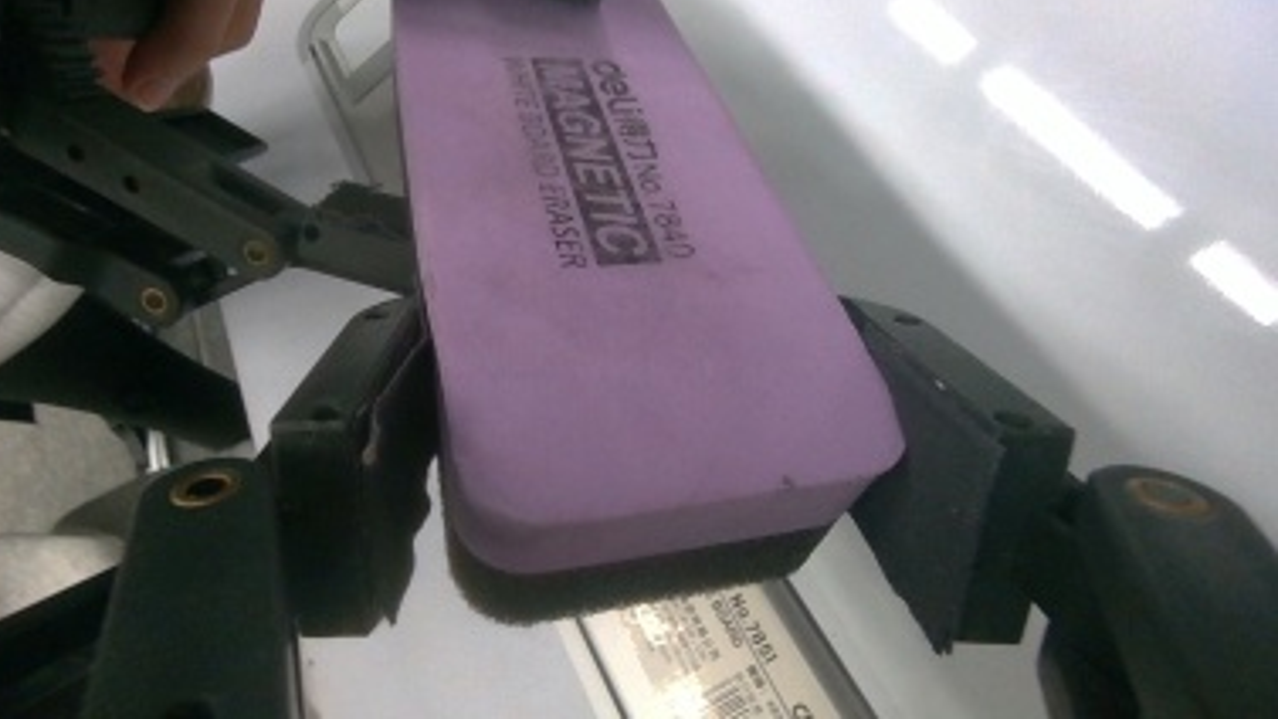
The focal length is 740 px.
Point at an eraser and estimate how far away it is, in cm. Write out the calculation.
Pixel: (622, 276)
Edges: (423, 281), (796, 233)
Size in the image = sqrt((796 - 423)^2 + (281 - 233)^2) = 376 px
Physical size ≈ 4.7 cm
Depth = focal length * physical size / size in the image = 740 * 4.7 / 376 = 9.2 cm
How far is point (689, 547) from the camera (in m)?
0.08
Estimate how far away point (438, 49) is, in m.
0.12
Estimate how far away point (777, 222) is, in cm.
9.6
